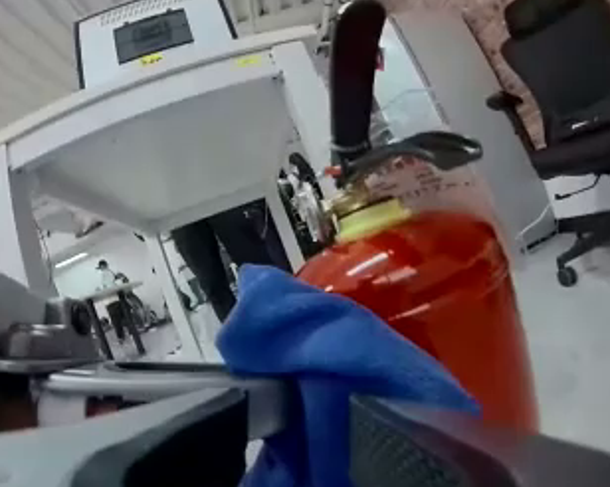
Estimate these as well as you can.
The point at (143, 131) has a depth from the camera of 45.4 centimetres.
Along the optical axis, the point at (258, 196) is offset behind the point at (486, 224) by 102.2 centimetres.
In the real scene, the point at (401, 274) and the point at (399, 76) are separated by 180.7 centimetres, point to point.
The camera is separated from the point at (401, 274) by 12.0 centimetres.
